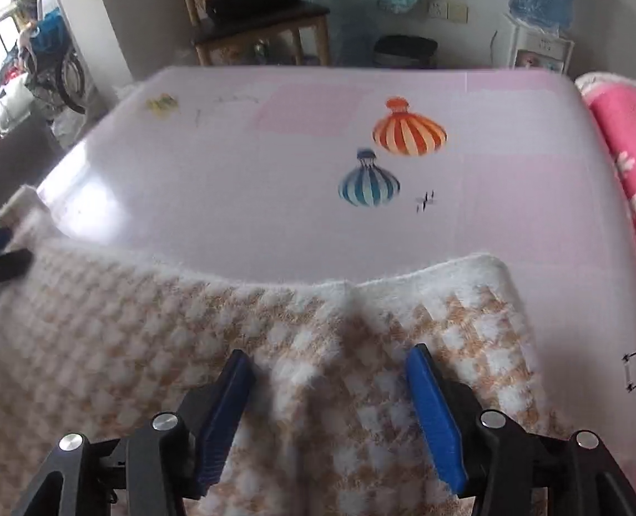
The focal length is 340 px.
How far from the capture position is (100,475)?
0.182 ft

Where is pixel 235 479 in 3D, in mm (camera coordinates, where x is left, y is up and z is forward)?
(26, -68, 87)

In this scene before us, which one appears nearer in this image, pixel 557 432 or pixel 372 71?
pixel 557 432

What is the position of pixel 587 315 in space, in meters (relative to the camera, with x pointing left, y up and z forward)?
(-0.140, -0.028, 0.135)

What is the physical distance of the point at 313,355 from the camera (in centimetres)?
10.5

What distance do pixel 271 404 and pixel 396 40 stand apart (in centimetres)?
138.7

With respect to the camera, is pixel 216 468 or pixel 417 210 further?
pixel 417 210

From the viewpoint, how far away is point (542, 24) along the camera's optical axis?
0.81 m

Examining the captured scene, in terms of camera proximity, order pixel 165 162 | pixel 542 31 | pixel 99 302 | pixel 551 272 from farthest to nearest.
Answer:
pixel 542 31 > pixel 165 162 > pixel 551 272 > pixel 99 302

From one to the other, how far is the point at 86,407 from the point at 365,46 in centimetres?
150.7

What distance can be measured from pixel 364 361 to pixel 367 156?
18.7 cm

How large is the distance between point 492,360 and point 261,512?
0.282ft

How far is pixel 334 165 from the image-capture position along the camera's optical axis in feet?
0.83

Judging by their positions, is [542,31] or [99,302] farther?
[542,31]

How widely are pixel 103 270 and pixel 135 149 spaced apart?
22.6cm

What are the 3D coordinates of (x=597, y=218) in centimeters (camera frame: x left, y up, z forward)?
(-17.9, 2.8, 16.4)

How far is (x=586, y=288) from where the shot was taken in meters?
0.14

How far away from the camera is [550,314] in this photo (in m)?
0.14

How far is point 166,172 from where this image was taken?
0.28 meters

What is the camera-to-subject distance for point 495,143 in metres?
0.23

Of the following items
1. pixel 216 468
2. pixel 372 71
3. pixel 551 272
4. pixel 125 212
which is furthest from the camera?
pixel 372 71

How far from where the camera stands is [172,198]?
256 millimetres

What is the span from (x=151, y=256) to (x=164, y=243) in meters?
0.01
